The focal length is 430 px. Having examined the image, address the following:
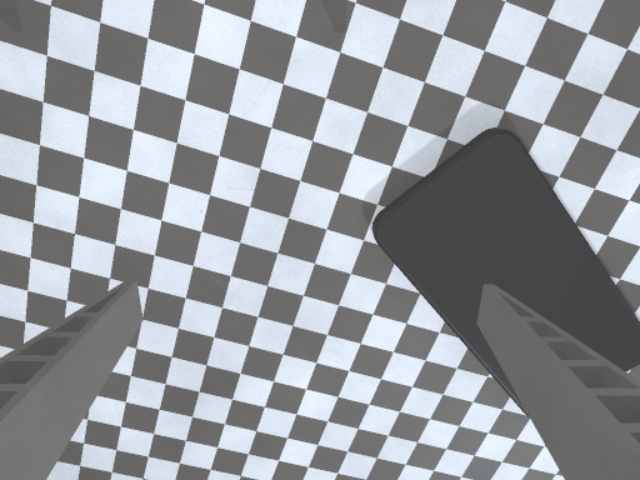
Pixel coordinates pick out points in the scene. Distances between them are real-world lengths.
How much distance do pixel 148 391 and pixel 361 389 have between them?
0.111m

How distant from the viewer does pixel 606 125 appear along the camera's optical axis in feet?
0.585

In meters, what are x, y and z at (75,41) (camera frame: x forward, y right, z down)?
(0.163, -0.092, -0.075)

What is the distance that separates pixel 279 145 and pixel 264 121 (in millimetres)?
11

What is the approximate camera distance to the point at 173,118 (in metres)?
0.174

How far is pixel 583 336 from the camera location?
0.208 m

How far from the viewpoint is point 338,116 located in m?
0.175

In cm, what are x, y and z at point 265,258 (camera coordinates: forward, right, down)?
(19.8, -2.5, 0.8)

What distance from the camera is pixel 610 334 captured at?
0.207 m

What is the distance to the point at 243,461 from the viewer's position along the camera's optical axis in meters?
0.244

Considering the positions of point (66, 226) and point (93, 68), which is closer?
point (93, 68)

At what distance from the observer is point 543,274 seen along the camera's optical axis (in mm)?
194

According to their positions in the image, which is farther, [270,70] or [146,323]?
[146,323]

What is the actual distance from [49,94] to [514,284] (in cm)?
21.1

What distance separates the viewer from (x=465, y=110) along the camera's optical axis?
17.5 centimetres

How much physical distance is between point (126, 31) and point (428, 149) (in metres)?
0.126

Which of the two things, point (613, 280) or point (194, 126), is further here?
point (613, 280)
